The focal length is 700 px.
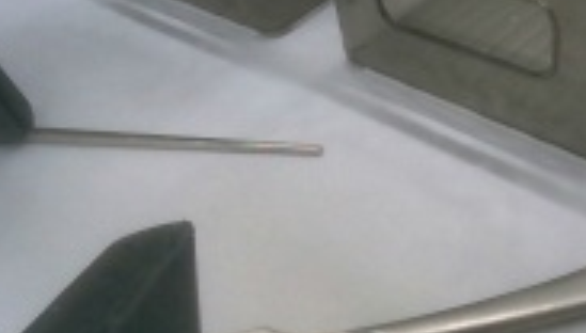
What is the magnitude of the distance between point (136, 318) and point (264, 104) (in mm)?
254

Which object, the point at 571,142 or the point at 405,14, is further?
the point at 405,14

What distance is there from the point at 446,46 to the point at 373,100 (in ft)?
0.154

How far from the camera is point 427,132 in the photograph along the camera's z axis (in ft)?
0.939

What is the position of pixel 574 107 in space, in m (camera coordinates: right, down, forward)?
(0.101, -0.021, 0.243)

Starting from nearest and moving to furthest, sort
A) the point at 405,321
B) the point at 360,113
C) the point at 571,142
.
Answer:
the point at 405,321 → the point at 571,142 → the point at 360,113

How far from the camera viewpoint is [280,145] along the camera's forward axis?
298 millimetres

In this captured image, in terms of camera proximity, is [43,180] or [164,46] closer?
[43,180]

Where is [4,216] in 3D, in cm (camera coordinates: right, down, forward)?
(-12.0, 2.1, 30.5)

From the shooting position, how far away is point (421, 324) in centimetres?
20.8

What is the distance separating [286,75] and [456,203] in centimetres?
12.2

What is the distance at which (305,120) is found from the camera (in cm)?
31.1

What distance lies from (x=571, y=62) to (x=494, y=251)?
6.9cm

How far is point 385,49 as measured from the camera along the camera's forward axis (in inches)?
12.15

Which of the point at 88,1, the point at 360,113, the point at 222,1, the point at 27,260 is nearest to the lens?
the point at 27,260

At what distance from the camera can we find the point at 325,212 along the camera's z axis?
0.866 feet

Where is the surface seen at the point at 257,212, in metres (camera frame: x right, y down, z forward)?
(-0.013, 0.018, 0.272)

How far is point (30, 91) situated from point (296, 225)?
18.9cm

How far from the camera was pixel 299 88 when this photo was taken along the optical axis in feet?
1.085

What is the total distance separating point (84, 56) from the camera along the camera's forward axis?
39.5 cm

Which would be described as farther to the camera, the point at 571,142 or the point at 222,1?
the point at 222,1

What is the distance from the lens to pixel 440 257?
23.5cm

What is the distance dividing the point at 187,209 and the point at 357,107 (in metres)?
0.087
